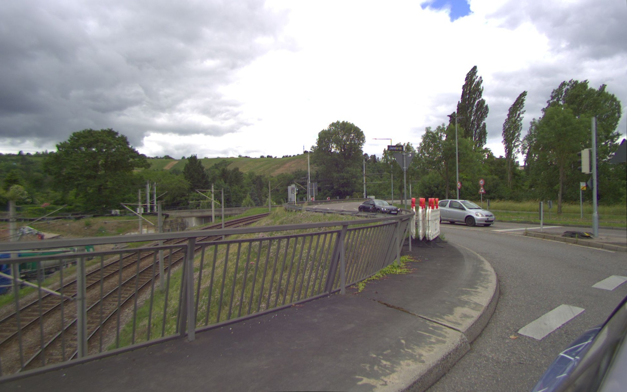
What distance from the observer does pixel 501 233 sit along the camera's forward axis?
13374 millimetres

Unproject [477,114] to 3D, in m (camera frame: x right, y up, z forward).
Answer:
(38.81, 17.22, 74.65)

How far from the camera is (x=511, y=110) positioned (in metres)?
51.9

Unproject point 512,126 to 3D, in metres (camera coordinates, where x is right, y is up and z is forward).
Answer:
(33.49, 10.52, 53.56)

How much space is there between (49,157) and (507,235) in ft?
285

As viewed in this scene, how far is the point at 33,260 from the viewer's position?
2701 cm

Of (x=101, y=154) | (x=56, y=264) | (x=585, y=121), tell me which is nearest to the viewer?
(x=585, y=121)

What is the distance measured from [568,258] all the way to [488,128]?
74.2m

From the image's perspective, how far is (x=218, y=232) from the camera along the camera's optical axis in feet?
143

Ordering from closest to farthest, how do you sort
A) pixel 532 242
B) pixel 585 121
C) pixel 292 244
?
pixel 532 242 → pixel 292 244 → pixel 585 121

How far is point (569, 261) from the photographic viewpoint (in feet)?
24.8

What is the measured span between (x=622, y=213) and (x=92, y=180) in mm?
84650

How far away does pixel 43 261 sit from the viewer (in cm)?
2769

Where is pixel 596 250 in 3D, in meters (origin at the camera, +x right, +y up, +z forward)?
(8.23, -1.60, 9.29)

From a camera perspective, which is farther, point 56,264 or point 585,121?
point 56,264

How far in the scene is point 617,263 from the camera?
740 centimetres

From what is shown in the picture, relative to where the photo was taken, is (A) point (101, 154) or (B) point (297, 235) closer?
(B) point (297, 235)

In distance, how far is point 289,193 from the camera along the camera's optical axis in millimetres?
50524

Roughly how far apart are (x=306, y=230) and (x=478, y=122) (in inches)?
2765

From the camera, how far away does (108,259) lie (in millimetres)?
29481

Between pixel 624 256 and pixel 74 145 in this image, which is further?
pixel 74 145

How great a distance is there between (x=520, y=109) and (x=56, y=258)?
6497cm

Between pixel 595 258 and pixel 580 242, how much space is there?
3.50m
